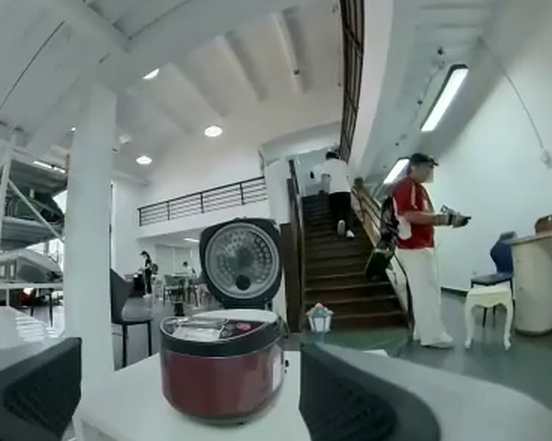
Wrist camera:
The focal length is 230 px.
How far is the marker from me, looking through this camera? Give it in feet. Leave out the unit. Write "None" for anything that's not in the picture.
None
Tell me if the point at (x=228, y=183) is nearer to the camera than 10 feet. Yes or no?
No.
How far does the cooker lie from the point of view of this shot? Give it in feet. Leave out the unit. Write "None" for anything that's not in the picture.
1.0
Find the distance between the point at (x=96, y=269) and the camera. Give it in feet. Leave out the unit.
3.6
